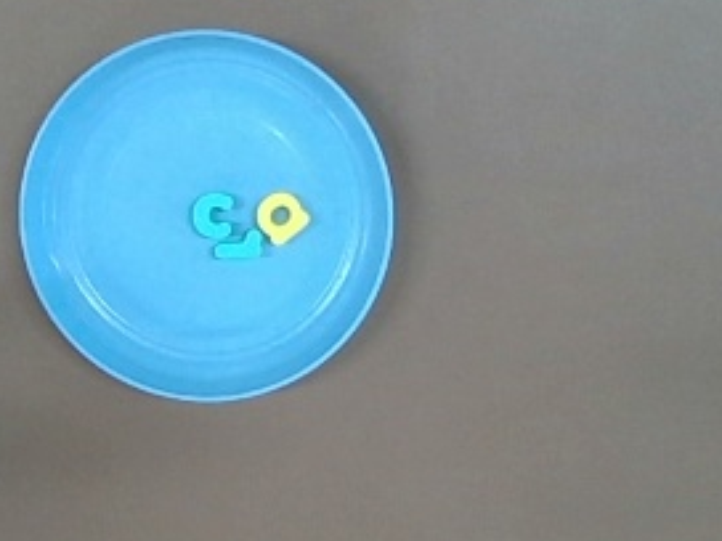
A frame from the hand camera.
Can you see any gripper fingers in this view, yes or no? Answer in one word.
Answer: No
Quick one: is the blue plate seen at (x=144, y=308) under 9 cm wide?
Answer: nope
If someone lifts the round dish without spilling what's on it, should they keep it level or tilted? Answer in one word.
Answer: Level
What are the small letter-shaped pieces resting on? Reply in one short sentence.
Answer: They are resting on a round blue plate.
